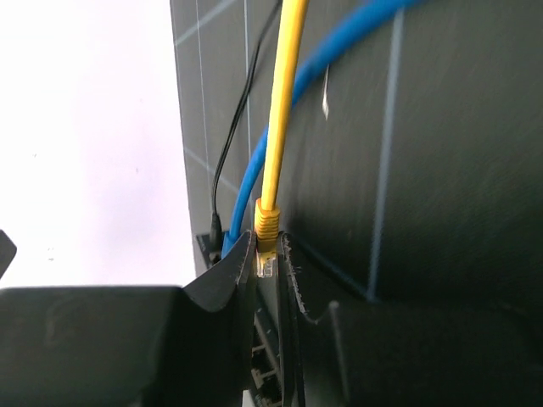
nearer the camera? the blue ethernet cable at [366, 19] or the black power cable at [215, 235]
the blue ethernet cable
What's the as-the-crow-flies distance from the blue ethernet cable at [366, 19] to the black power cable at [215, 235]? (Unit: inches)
approx. 6.0 inches
